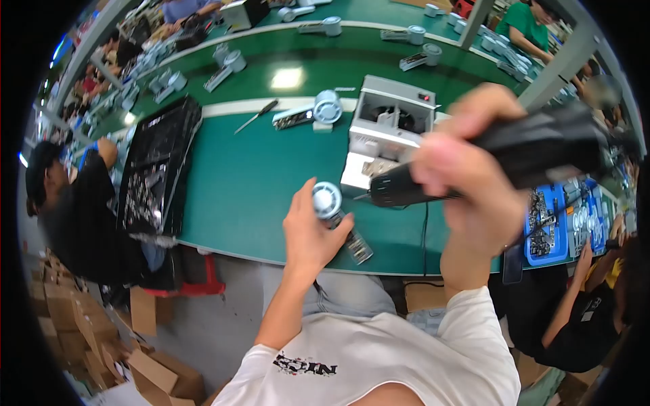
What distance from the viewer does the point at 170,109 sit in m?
0.440

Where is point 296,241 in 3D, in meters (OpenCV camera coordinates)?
(-0.060, 0.053, 0.301)

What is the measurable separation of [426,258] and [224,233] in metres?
0.418

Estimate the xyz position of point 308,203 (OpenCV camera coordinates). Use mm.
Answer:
(-42, -2, 312)

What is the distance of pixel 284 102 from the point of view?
0.468 meters

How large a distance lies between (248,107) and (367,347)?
1.984 feet

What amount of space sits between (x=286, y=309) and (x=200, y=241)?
10.34 inches

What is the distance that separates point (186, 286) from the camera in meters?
0.780

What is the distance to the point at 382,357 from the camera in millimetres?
255

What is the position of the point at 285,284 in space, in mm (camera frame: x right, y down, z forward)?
(-82, 127, 308)

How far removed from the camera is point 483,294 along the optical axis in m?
0.244

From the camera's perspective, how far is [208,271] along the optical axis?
3.114ft

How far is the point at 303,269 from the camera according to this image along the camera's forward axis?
300 millimetres

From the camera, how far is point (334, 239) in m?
0.313

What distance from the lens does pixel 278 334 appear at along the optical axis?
0.324 metres
